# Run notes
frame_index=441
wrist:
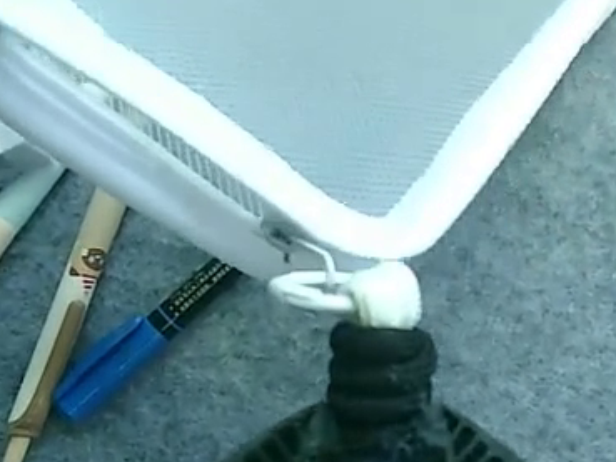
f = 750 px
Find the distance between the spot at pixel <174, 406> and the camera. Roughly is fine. 26cm.
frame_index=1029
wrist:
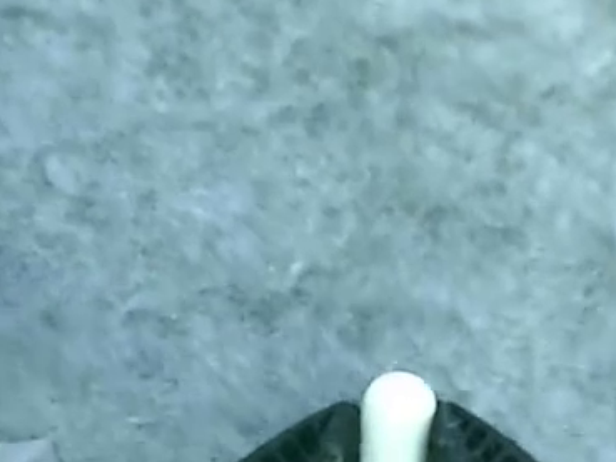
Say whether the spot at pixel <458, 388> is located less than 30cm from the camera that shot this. Yes.
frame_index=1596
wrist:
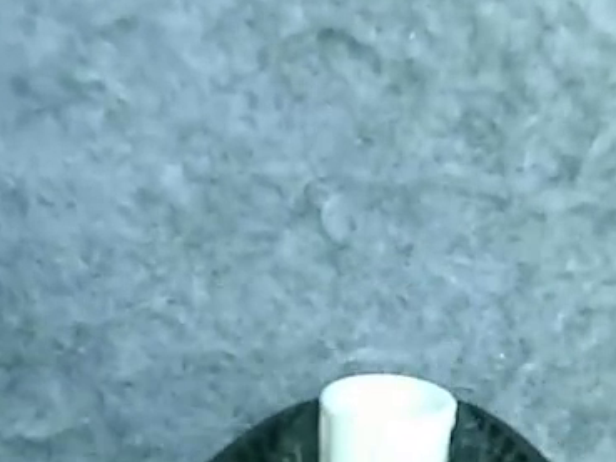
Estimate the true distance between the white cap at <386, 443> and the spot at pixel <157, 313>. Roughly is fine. 4cm.
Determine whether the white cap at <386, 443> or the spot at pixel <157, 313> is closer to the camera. The white cap at <386, 443>.
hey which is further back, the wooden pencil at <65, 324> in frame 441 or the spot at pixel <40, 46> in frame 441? The wooden pencil at <65, 324> in frame 441.
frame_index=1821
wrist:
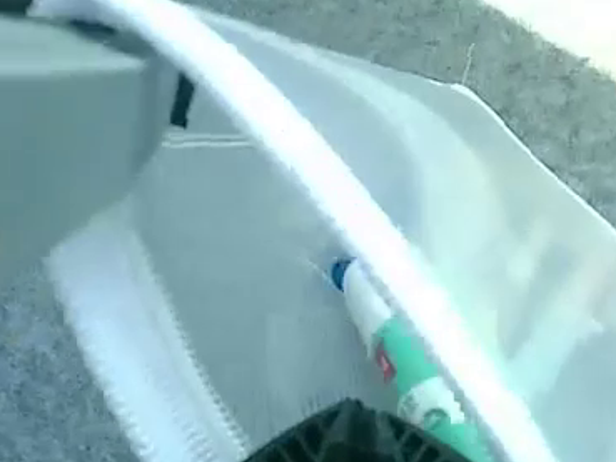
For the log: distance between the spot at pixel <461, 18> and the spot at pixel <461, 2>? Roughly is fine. 1cm.
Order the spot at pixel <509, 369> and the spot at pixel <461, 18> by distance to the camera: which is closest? The spot at pixel <509, 369>.
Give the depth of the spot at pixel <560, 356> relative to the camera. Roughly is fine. 26cm.
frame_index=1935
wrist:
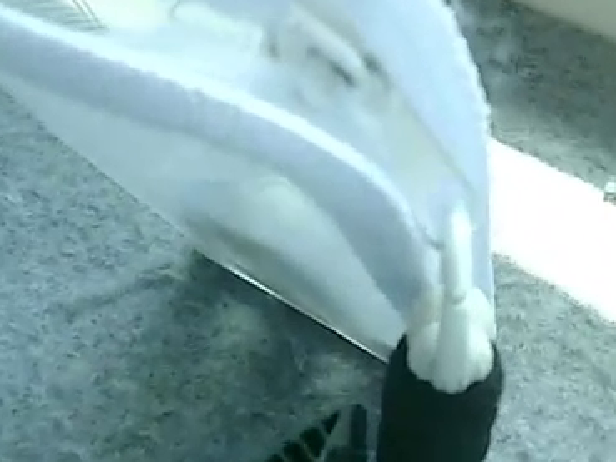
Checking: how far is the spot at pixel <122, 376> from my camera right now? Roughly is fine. 27cm.
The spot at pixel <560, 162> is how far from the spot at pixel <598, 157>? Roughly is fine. 2cm.
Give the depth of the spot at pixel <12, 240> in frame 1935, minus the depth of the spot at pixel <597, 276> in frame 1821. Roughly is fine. 5cm.
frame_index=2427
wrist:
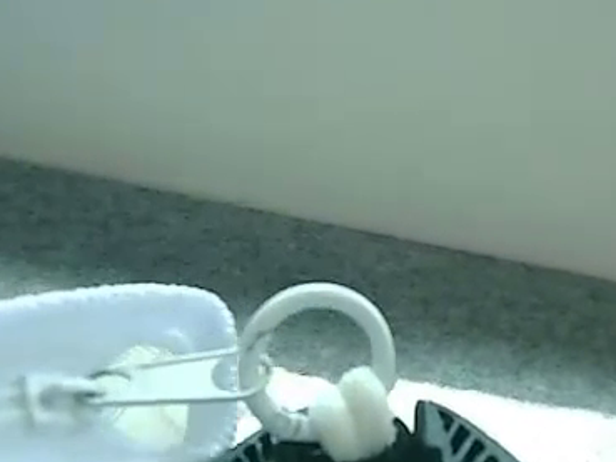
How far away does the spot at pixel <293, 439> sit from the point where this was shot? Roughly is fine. 12cm.
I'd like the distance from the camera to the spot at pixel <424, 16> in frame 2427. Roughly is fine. 41cm.
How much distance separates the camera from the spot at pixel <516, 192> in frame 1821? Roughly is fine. 28cm.
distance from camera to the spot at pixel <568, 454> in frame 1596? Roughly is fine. 12cm.
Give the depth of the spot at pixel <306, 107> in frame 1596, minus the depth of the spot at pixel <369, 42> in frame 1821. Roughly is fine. -21cm.
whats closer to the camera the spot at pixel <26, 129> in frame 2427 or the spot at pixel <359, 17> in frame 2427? The spot at pixel <359, 17> in frame 2427.
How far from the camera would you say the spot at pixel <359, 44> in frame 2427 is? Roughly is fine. 43cm.
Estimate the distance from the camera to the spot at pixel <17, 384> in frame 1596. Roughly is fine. 13cm.
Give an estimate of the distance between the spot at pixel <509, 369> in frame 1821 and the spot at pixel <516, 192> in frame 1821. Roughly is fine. 7cm.
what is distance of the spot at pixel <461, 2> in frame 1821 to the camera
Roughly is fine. 33cm.
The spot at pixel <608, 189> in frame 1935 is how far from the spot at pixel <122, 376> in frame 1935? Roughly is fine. 22cm.
